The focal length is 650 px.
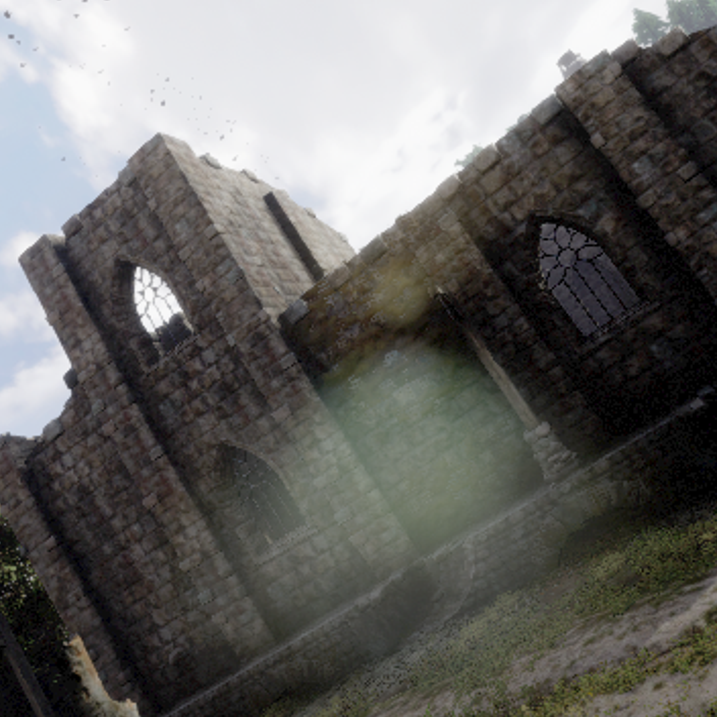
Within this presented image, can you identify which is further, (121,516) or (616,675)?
(121,516)

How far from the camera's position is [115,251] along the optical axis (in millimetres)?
18732

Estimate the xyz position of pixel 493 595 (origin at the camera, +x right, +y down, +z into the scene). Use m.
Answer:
(2.82, 4.86, 13.45)

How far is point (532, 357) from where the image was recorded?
14419 mm

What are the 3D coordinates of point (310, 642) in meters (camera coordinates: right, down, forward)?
(-1.03, 6.38, 15.10)

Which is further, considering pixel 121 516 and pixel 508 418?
pixel 121 516

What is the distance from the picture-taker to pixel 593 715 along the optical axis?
7.38 m

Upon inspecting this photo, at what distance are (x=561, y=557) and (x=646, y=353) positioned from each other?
4716mm

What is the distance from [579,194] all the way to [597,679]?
9906mm

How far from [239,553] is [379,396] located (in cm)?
587

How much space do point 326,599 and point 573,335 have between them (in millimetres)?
9151

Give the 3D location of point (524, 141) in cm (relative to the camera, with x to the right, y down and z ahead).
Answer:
(380, -495, 1441)

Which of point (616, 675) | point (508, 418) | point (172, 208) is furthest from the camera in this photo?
point (172, 208)

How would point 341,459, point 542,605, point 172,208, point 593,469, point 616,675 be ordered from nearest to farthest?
point 616,675 → point 542,605 → point 593,469 → point 341,459 → point 172,208

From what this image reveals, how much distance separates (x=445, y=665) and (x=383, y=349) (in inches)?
286

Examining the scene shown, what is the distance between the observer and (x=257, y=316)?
1687 centimetres

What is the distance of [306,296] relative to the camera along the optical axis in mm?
16664

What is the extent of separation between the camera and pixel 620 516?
13558 millimetres

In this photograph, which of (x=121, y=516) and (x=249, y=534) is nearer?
(x=249, y=534)

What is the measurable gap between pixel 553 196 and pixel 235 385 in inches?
369

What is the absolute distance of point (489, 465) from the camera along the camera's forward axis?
15294 mm

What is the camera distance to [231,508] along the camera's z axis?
17935mm

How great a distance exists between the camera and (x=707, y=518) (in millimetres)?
10700
